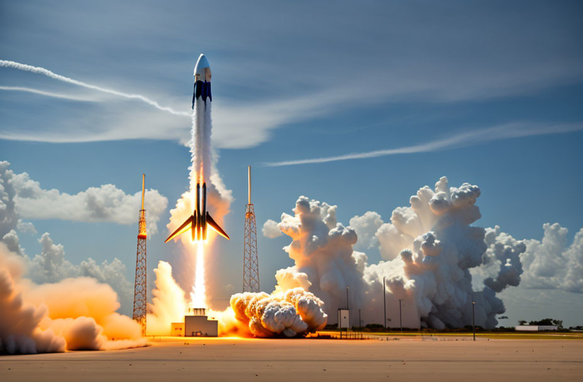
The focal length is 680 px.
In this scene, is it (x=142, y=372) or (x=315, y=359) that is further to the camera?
(x=315, y=359)

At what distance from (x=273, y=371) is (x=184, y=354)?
727 inches

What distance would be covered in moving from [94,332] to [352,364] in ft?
85.0

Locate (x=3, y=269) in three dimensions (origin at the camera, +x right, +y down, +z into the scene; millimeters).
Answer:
(-21988, 6018, 51906)

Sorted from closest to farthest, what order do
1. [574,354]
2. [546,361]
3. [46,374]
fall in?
[46,374] < [546,361] < [574,354]

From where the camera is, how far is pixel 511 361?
141 ft

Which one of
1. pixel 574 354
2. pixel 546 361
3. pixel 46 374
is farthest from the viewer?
pixel 574 354

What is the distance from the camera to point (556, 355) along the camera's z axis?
48.8 metres

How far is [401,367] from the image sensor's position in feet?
126

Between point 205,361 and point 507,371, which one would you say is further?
point 205,361

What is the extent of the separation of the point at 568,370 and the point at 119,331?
1875 inches

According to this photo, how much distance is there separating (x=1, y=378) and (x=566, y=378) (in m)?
26.7

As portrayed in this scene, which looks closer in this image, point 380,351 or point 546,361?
point 546,361

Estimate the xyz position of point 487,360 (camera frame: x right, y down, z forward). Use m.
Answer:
(12.76, 11.00, 44.19)

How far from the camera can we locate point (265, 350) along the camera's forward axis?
5806 centimetres

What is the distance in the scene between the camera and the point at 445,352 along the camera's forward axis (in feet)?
174

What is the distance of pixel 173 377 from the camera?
33.0 metres

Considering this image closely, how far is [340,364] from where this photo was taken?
1625 inches

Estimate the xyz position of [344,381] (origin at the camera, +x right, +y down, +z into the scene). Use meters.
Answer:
(2.39, 8.59, 30.62)

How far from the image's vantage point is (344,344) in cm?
6944

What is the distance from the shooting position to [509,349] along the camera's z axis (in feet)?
191

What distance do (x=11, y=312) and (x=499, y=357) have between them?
36041mm

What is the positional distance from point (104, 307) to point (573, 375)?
1950 inches
